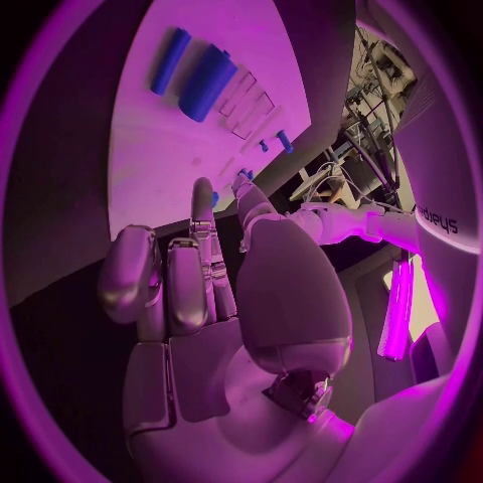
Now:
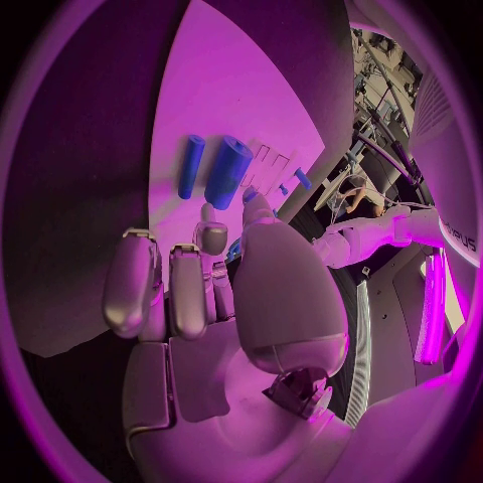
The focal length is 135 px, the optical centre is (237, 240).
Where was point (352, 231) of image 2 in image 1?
[326, 213]
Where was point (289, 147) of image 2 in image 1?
[276, 99]
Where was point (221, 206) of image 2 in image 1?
[196, 115]
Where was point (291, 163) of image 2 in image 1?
[275, 119]
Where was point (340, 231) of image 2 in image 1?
[314, 210]
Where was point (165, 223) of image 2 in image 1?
[129, 130]
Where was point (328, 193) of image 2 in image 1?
[305, 187]
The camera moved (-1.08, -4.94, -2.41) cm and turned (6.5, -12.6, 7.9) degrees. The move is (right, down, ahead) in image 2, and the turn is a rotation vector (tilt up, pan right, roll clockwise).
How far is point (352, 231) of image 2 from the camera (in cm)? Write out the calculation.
In image 1: (326, 213)
Lens distortion: too large to triangulate
Depth by eye ≈ 33.5 cm
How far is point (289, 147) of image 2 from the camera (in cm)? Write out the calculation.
In image 1: (276, 99)
Lens distortion: too large to triangulate
Depth by eye ≈ 19.9 cm
